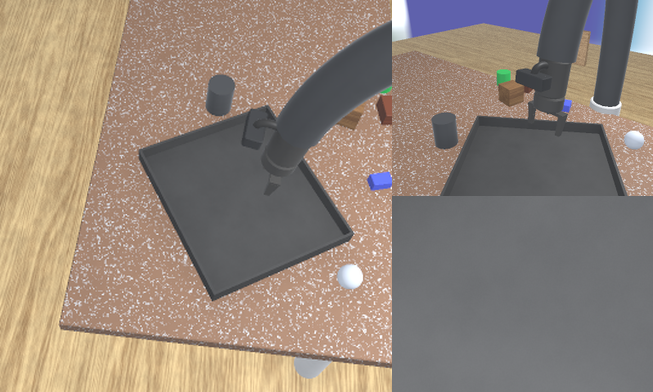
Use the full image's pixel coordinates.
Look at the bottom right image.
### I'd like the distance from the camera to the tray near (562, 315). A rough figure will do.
7 inches.

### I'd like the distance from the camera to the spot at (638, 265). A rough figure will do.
7 inches.

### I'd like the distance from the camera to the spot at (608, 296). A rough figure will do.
7 inches.

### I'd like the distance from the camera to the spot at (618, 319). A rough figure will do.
7 inches.

